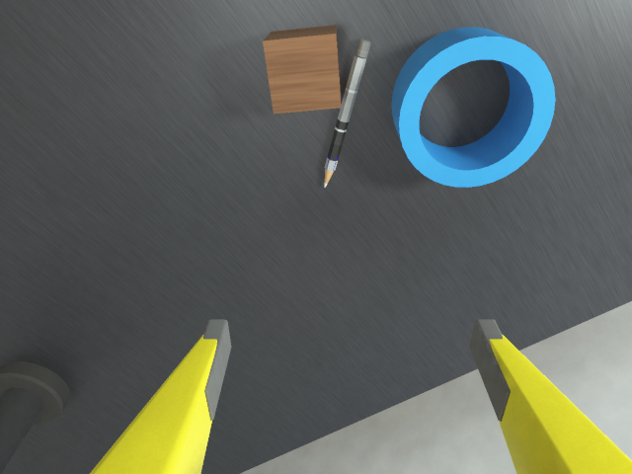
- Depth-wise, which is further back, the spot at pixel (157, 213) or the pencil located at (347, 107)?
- the spot at pixel (157, 213)
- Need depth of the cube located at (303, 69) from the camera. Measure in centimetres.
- about 29.3 cm
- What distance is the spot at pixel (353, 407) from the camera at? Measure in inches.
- about 21.2 in
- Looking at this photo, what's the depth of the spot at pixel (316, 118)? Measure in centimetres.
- about 35.7 cm
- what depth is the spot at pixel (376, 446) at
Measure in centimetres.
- about 74.7 cm
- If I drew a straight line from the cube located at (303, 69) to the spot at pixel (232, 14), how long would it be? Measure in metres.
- about 0.077 m
